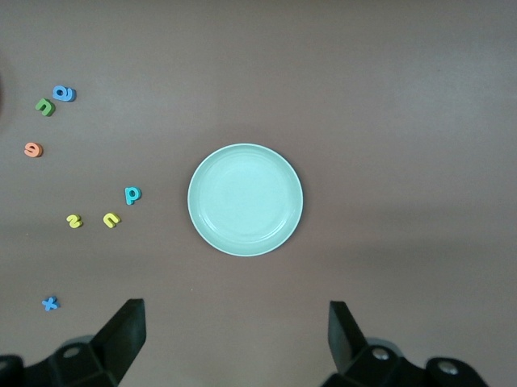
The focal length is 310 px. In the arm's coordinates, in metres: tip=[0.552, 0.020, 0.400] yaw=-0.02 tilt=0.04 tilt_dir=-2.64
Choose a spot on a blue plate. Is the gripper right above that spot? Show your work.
Blue plate: pixel (245, 189)
Spot straight below the gripper: (259, 198)
Error right in the image ~ -0.025 m
Error up in the image ~ 0.015 m
Image right, in the arm's axes = (cos(yaw), sin(yaw)) = (cos(-0.02), sin(-0.02)) = (1.000, -0.020)
Image up, in the arm's axes = (-sin(yaw), cos(yaw)) = (0.020, 1.000)
Move = error right * image right + error up * image up = -0.025 * (1.000, -0.020) + 0.015 * (0.020, 1.000) = (-0.025, 0.015) m
Target = tip + move = (0.552, 0.020) + (-0.025, 0.015) = (0.527, 0.035) m
Length of the move = sqrt((-0.025)**2 + 0.015**2) = 0.029 m
Lined up (within 0.02 m)? 0.029 >= 0.02, so no
